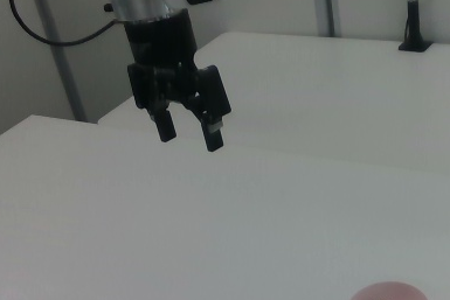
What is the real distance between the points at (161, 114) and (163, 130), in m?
0.020
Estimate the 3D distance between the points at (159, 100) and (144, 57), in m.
0.082
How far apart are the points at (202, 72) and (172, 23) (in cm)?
6.4
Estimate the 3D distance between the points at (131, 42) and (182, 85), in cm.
7.5
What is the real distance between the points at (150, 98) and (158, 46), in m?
0.096
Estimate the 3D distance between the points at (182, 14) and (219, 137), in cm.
14.9
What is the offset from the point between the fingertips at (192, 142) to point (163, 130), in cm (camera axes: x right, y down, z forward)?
-4.0, -1.8, 1.6
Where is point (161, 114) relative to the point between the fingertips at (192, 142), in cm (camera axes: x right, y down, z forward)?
-4.1, -3.7, 1.1
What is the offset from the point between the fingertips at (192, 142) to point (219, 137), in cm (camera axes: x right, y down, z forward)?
3.9, -0.4, -4.0
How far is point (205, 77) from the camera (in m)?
0.805
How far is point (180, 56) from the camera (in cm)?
81.4
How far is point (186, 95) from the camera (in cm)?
83.4
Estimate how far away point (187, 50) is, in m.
0.820
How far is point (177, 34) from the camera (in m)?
0.805
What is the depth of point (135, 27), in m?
0.813
